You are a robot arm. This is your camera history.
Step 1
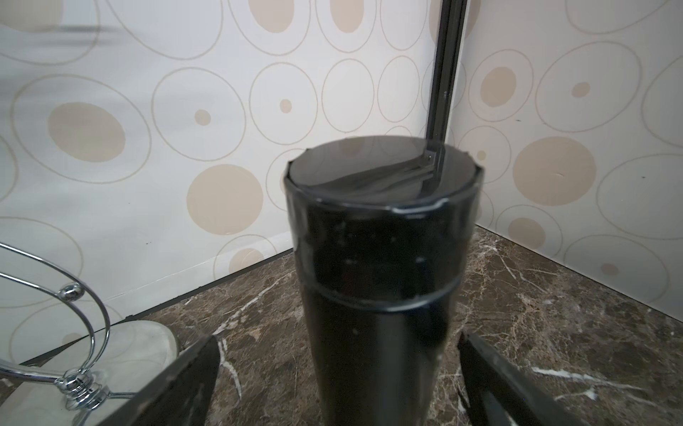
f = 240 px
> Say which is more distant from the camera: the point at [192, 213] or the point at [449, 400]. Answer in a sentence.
Ranking the point at [192, 213] and the point at [449, 400] by depth, the farther comes out as the point at [192, 213].
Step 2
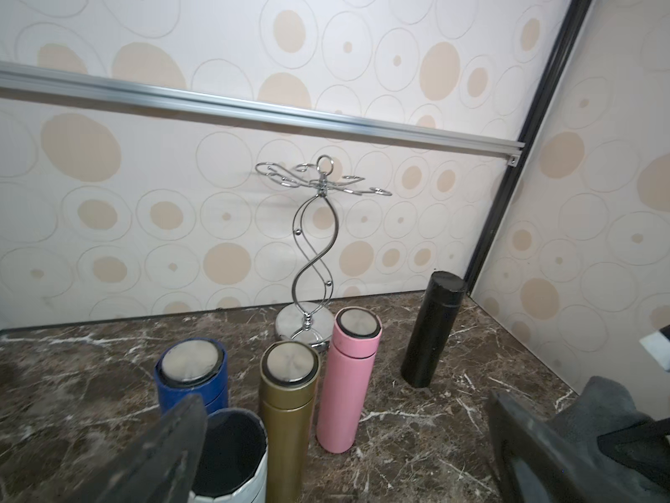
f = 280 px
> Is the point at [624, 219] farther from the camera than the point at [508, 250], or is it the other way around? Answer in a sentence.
Depth comparison of the point at [624, 219] and the point at [508, 250]: the farther is the point at [508, 250].
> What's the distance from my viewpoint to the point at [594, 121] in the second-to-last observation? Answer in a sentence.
Measured from the camera, the point at [594, 121] in the second-to-last observation is 322 millimetres away.
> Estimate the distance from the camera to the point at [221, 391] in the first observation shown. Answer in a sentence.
The z-distance from the camera to the point at [221, 391] in the first observation shown is 229 millimetres.
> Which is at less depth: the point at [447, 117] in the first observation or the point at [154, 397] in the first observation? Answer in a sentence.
Weighing the point at [447, 117] in the first observation against the point at [154, 397] in the first observation for camera distance, the nearer is the point at [154, 397] in the first observation.
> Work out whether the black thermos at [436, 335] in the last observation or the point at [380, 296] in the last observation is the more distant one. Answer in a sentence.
Of the black thermos at [436, 335] in the last observation and the point at [380, 296] in the last observation, the one with the larger depth is the point at [380, 296] in the last observation.
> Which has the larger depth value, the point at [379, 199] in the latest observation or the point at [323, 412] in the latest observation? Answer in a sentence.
Of the point at [379, 199] in the latest observation and the point at [323, 412] in the latest observation, the one with the larger depth is the point at [379, 199] in the latest observation.
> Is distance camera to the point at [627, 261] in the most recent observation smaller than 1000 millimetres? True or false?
true
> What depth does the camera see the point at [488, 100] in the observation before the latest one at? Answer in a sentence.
The range from the camera to the point at [488, 100] in the observation before the latest one is 426 millimetres.
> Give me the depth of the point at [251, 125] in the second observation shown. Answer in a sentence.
The distance between the lens and the point at [251, 125] in the second observation shown is 553 millimetres.
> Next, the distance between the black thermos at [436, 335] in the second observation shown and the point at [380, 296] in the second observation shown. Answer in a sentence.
The distance of the black thermos at [436, 335] in the second observation shown from the point at [380, 296] in the second observation shown is about 312 millimetres.
